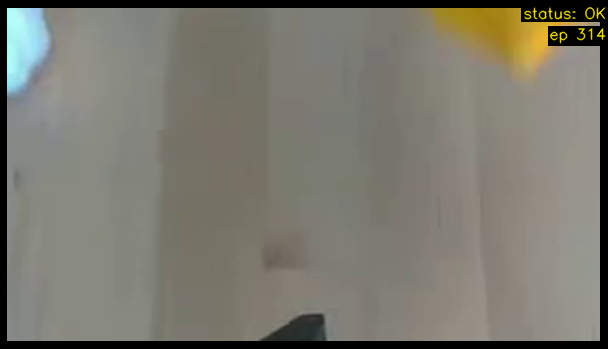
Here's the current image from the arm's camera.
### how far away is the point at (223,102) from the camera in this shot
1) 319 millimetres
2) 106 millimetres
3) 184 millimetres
1)

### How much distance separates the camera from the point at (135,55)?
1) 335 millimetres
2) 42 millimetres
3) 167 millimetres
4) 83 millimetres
1)

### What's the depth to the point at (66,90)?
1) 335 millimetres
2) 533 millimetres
1)

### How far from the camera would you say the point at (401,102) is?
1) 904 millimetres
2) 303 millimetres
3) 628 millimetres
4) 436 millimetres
2)

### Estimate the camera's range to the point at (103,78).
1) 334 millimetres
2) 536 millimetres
1)

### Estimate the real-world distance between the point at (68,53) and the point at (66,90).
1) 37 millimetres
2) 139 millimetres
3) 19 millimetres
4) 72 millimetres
3)

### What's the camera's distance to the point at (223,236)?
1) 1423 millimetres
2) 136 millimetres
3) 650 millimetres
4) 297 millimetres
4)

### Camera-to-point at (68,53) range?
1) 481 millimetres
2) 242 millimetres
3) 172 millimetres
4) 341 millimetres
4)

